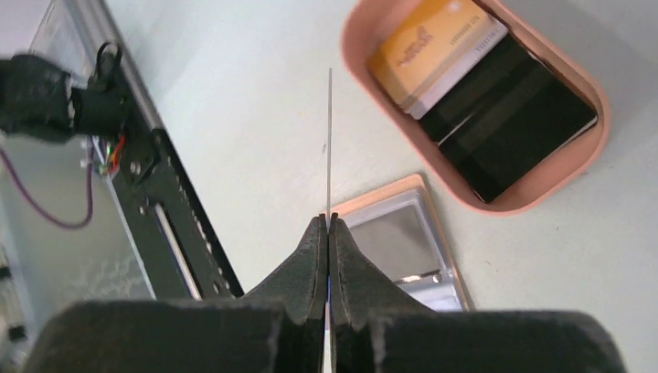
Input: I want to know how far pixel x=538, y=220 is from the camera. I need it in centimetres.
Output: approx. 26.3 centimeters
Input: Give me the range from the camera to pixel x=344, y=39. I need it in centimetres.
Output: approx. 29.6 centimeters
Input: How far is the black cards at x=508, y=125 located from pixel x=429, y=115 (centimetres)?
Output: approx. 5.5 centimeters
